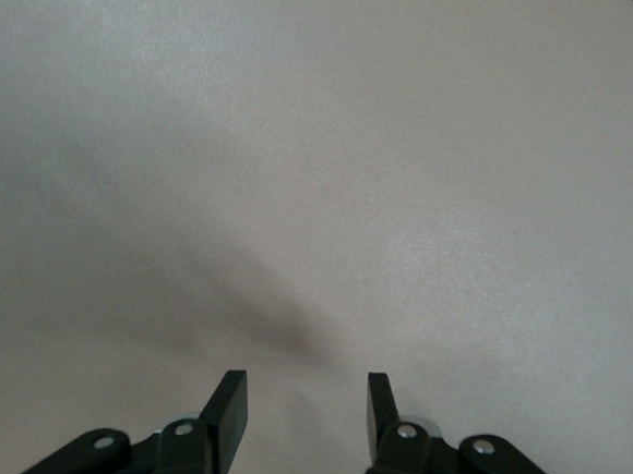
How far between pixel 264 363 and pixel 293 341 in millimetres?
17

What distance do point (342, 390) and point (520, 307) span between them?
0.095 meters

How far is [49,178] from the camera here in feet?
0.621

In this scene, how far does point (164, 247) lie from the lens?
0.633 feet

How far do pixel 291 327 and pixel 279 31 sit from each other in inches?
5.29

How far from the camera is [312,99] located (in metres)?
0.193

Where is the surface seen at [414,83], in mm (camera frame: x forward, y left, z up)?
(194, -45, 71)

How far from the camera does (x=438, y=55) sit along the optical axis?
19.4 centimetres

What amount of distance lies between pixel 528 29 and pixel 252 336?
0.193 meters

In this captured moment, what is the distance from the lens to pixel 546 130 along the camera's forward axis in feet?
0.648

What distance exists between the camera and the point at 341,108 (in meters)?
0.193

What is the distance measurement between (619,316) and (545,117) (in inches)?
4.17

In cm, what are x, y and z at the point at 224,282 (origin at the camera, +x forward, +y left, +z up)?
(19.5, 4.2, -2.1)

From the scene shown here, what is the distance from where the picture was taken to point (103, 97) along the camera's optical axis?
0.189m

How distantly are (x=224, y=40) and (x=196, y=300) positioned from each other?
0.383 ft

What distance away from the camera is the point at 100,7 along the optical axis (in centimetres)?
18.7

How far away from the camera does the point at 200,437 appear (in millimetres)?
116

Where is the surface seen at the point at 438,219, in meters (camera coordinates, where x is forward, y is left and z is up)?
(0.197, -0.057, 0.008)
